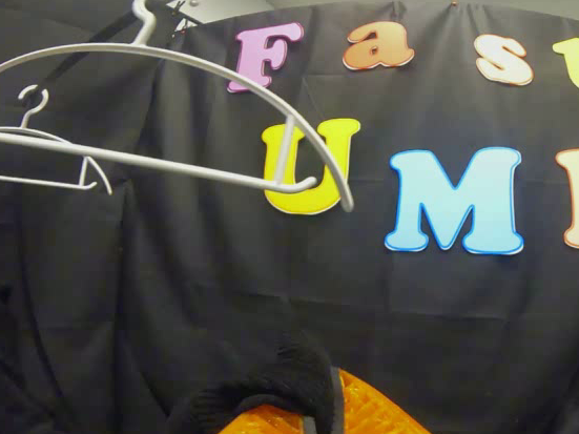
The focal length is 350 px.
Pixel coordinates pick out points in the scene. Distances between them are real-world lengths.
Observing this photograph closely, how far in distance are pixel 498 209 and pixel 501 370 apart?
467 mm

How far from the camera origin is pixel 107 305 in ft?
3.33

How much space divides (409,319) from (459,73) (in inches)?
32.02

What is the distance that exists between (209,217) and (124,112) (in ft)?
1.88

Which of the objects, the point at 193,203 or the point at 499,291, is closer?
the point at 499,291

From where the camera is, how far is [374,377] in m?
0.77

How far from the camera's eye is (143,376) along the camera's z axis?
1058 mm

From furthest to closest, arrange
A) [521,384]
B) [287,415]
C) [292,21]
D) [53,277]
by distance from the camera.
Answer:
[292,21]
[53,277]
[521,384]
[287,415]

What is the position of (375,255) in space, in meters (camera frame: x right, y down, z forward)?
(0.222, 0.114, 0.845)

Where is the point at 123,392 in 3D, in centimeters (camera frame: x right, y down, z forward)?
(-64.3, 72.3, 99.1)

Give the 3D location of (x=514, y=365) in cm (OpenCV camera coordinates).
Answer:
(54.8, 41.8, 62.3)

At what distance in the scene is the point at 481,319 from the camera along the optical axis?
27.22 inches

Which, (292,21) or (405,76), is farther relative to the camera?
(292,21)

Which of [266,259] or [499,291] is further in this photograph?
[266,259]

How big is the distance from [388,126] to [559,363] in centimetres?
87.6

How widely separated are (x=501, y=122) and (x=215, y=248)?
0.94m

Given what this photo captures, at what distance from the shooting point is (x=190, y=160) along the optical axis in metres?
1.12

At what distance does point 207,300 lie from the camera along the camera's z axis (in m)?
1.02

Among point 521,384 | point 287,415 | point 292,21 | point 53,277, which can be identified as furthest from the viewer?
point 292,21

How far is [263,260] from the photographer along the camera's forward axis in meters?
0.97

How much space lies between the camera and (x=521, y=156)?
71.1cm

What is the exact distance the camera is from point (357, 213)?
2.915 feet
